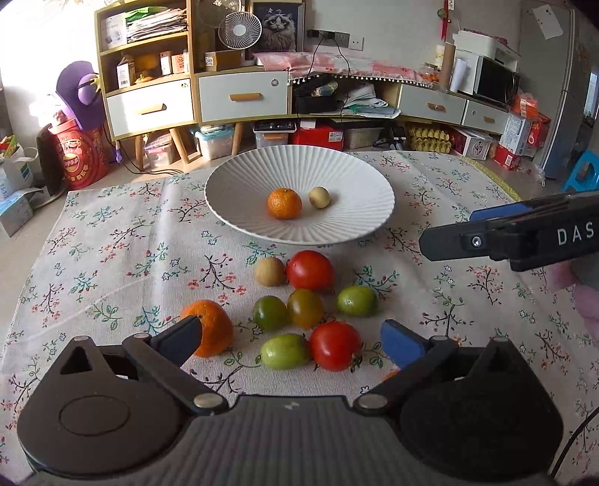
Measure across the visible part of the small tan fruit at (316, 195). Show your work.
True span ≈ 2.7 cm
Edges: (311, 189), (327, 206)
Span in the image = sqrt((327 - 311)^2 + (206 - 189)^2) = 23 px
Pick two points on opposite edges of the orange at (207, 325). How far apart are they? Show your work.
True span ≈ 4.1 cm
Edges: (198, 300), (219, 354)
Span in the image = sqrt((219 - 198)^2 + (354 - 300)^2) = 58 px
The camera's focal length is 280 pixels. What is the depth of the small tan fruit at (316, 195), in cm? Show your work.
Depth = focal length * true span / span in the image = 280 * 2.7 / 23 = 32.9 cm
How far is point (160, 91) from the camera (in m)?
0.850
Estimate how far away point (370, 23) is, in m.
1.015
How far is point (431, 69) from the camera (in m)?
1.142
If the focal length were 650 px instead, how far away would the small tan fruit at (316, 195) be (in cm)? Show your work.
Depth = focal length * true span / span in the image = 650 * 2.7 / 23 = 76.3 cm
